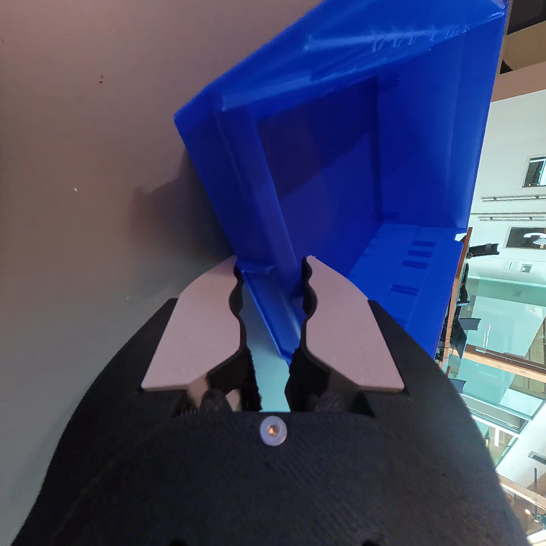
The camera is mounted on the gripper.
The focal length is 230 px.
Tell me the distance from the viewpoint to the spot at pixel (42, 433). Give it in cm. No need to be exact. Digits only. 9
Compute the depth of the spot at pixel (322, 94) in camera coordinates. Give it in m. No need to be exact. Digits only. 0.18
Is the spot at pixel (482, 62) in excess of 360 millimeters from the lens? Nope
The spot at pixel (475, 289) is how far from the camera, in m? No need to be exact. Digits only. 4.49
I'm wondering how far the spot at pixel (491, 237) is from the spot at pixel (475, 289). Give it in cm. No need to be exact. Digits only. 105
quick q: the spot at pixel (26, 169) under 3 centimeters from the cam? Nope
